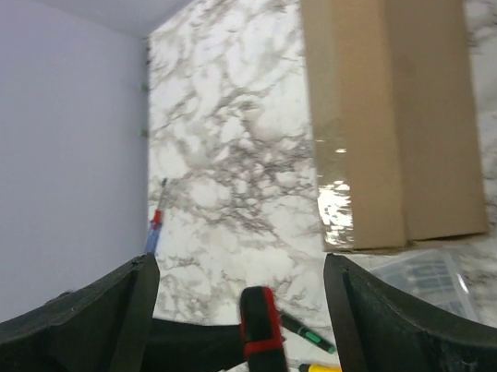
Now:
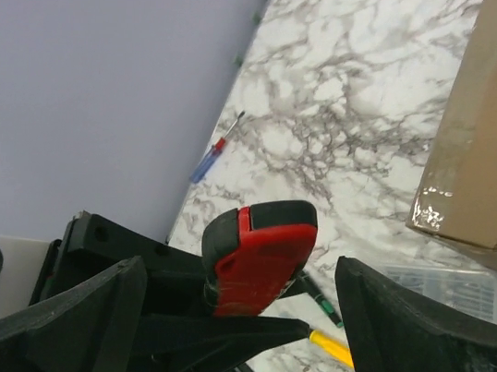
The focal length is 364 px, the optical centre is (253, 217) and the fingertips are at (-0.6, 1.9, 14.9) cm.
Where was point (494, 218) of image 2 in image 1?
[394, 215]
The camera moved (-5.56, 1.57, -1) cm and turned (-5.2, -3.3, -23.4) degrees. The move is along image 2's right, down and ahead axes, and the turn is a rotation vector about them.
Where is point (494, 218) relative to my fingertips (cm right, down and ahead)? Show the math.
Same point in image 1: (394, 215)
Lens distortion: small
Without the rotation = (394, 215) rotated by (5.2, 3.3, 23.4) degrees = (413, 244)
Parallax in x = 413 - 494 = -81 px
Pixels from centre = 413 - 253 = 160 px
Depth = (focal length * move right - pixels from centre * move ahead) / parallax = (364 * (-5.56) - 160 * (-1)) / (-81) = (-2023.84 - (-160)) / (-81) = -1863.84 / (-81) = 23.0 cm
Right of the camera: about 15.5 cm
Down from the camera: about 0.0 cm
Offset = (right, down, depth) - fingertips = (15.5, 0.0, 23.0) - (-0.6, 1.9, 14.9) = (16.1, -1.9, 8.1) cm
Between the fingers? no
